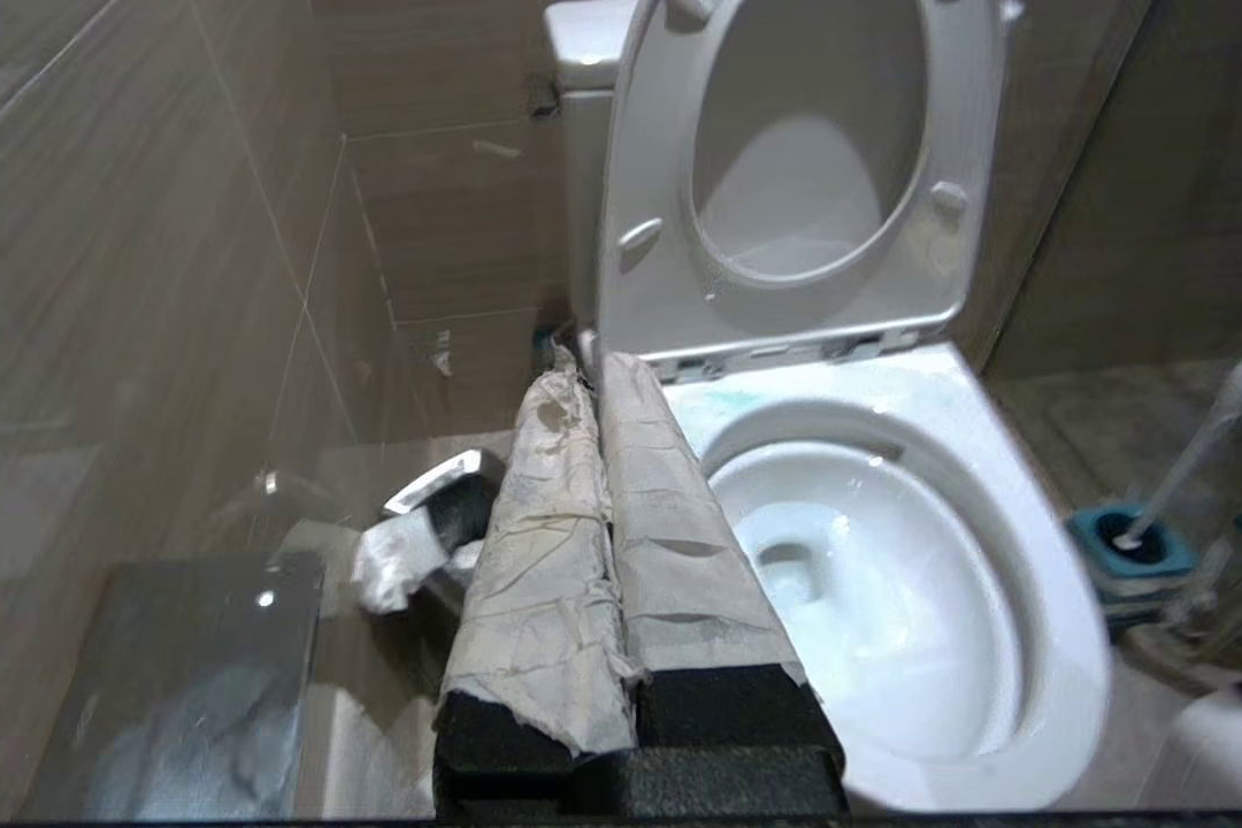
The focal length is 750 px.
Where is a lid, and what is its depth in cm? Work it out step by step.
Pixel: (807, 107)
Opposite edges: (606, 185), (987, 185)
Span in pixels = 987 − 606 = 381 px
Physical span ≈ 37.5 cm
Depth = focal length × physical span ÷ span in pixels = 750 × 37.5 ÷ 381 = 73.8 cm
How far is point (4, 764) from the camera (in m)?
0.295
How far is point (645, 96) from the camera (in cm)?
64.8
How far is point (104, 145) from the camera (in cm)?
40.4
